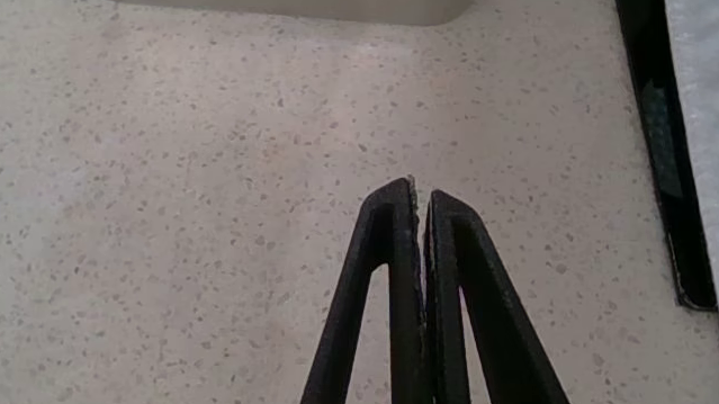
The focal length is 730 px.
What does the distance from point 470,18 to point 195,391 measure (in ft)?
0.728

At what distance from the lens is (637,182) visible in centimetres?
31.7

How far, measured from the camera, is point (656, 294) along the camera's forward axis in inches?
11.41

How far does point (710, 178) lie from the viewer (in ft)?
1.027

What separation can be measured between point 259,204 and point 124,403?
0.098m

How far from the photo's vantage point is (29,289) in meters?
0.293

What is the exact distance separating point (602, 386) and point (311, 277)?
119mm

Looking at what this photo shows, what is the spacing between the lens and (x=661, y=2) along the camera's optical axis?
1.211ft

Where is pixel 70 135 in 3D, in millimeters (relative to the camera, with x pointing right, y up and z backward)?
(-133, 30, -332)

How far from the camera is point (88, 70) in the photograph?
0.352m

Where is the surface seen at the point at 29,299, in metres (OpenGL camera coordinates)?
(-0.134, -0.040, -0.290)

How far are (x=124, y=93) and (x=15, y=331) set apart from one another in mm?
122

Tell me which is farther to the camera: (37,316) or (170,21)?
(170,21)

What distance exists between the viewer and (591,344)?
0.279 metres

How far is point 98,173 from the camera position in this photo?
32.1 cm

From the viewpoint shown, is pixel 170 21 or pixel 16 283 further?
pixel 170 21

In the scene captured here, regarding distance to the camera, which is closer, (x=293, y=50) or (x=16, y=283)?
(x=16, y=283)

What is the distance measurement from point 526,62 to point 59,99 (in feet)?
0.727

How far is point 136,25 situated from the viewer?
1.202ft

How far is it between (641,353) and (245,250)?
16.1 cm

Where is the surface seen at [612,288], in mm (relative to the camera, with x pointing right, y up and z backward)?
(101, -35, -292)
